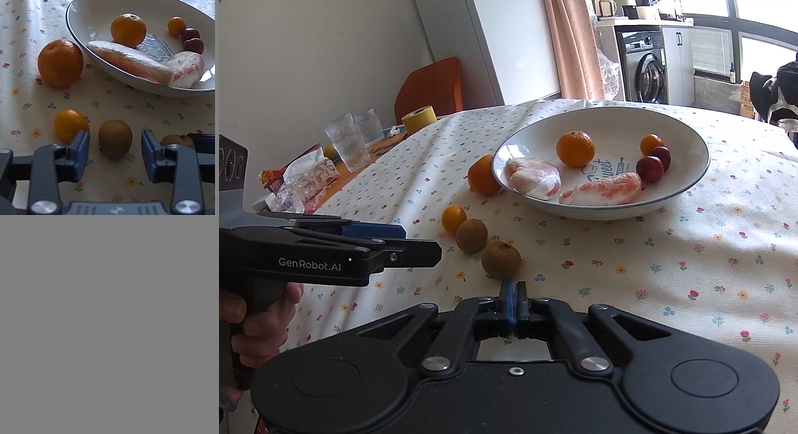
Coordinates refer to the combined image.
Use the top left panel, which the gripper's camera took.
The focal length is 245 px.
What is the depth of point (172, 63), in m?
0.25
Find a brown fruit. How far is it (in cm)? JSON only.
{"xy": [115, 138], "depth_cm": 16.9}
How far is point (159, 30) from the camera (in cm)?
32.3
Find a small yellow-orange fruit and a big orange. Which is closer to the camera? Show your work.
Small yellow-orange fruit: at (70, 125), depth ≈ 17.0 cm
Big orange: at (60, 67), depth ≈ 20.2 cm
Compare the depths: 17.0 < 20.2
Answer: small yellow-orange fruit
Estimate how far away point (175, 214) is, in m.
0.06
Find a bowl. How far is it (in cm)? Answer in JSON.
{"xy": [86, 3], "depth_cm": 28.5}
